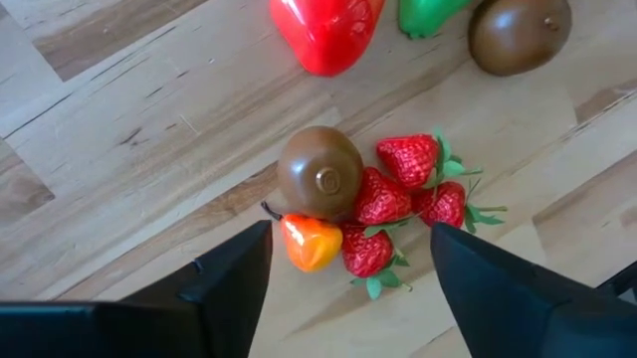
The three-part move needed to put the fingertips on the red fruit at (328, 33) is one centimetre to the left, seven centimetres up and seven centimetres forward.
Taken left-right from the claw, the brown kiwi at (318, 172) is located one centimetre to the left.
The gap from the gripper tips to the small orange fruit at (310, 242) is around seven centimetres.
